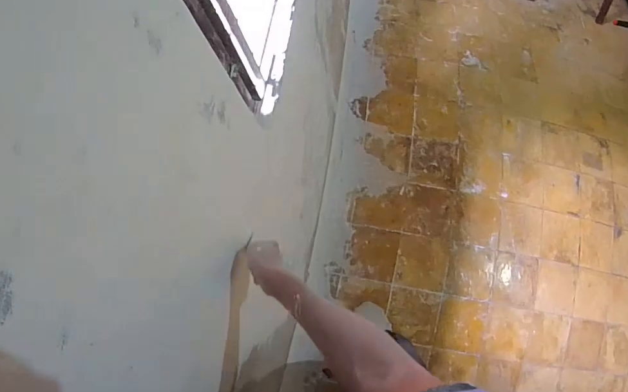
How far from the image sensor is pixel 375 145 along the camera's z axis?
159.2cm

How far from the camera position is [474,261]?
141.8 centimetres

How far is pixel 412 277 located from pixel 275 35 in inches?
39.14

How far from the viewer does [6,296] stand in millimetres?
207

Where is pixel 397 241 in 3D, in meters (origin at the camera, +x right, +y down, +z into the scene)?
(0.321, 0.168, 1.484)

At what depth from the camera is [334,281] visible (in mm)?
1469

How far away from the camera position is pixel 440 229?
1464mm

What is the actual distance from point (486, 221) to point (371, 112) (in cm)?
64.2

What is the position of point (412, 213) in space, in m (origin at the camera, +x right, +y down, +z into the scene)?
(0.384, 0.063, 1.508)

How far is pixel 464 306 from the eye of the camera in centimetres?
138.1

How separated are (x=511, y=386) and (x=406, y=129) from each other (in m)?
1.110

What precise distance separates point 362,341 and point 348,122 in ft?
4.248

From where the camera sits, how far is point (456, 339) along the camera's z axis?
136.2 centimetres

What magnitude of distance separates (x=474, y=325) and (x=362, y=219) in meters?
0.600

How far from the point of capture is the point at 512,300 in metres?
1.359

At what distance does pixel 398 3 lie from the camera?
1.767 meters

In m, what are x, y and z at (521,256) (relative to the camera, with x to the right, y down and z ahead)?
(0.831, 0.209, 1.392)

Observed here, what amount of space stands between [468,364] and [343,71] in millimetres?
1300
